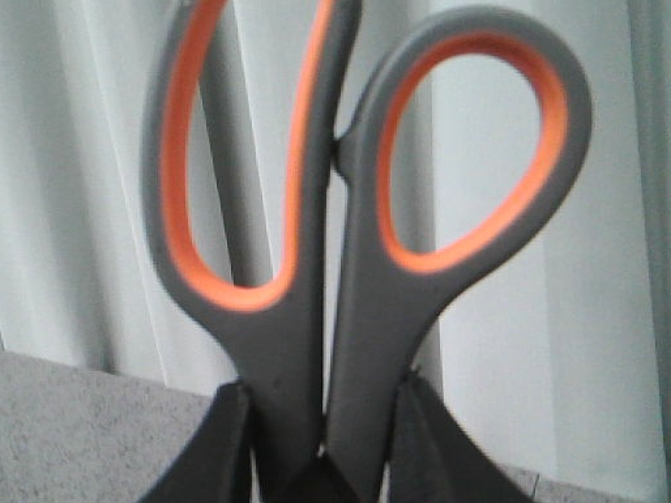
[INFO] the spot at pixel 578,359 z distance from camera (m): 0.366
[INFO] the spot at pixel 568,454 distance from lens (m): 0.386
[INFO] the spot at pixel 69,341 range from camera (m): 0.571
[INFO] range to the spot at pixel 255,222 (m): 0.475
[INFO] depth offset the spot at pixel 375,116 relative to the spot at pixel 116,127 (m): -0.328
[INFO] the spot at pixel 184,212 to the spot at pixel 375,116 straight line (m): 0.037
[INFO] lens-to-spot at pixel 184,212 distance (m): 0.111
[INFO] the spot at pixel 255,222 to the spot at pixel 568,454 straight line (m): 0.260
